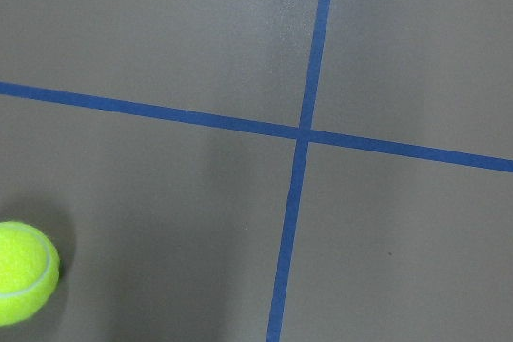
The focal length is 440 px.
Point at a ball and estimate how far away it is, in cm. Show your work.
Pixel: (19, 255)
Endpoints: (20, 223), (20, 320)
Size in pixels = 320 − 223 = 97 px
Physical size ≈ 6.4 cm
Distance = focal length × physical size ÷ size in pixels = 440 × 6.4 ÷ 97 = 29.0 cm
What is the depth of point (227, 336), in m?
0.34
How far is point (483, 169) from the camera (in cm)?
36.0
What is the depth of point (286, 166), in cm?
35.4
